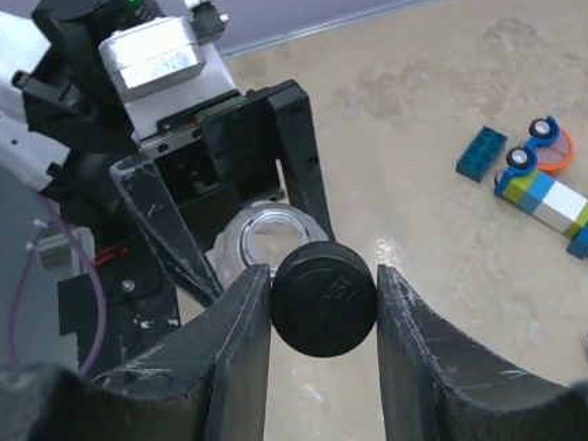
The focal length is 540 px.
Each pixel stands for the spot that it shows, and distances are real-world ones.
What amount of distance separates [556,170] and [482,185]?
81mm

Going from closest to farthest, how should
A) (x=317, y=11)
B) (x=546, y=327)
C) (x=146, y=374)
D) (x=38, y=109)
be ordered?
(x=146, y=374) → (x=38, y=109) → (x=546, y=327) → (x=317, y=11)

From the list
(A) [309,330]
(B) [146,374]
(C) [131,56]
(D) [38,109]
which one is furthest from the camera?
(D) [38,109]

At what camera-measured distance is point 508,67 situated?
26.77 inches

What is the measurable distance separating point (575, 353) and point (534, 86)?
341 millimetres

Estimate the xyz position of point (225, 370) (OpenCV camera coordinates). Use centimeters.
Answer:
(-1.0, 2.2, 8.0)

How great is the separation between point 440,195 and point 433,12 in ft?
1.009

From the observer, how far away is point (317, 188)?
30.8 centimetres

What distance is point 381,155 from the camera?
644 mm

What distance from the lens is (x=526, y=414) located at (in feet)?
0.103

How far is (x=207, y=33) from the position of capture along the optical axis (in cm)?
25.4

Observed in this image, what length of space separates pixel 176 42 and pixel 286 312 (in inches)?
6.83

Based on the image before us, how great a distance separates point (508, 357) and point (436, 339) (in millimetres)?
472

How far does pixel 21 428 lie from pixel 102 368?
57.6 cm

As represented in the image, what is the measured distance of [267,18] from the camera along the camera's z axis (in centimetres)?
79.5

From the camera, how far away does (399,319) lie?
0.102m

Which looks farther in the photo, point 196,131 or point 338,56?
point 338,56

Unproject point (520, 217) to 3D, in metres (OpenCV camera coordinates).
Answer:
(0.251, -0.004, 0.576)

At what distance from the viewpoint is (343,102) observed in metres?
0.693

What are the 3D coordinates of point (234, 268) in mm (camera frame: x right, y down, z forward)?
(-27, 22, 248)

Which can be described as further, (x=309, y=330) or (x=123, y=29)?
(x=123, y=29)

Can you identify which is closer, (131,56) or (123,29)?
(131,56)

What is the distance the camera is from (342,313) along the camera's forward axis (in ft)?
0.339
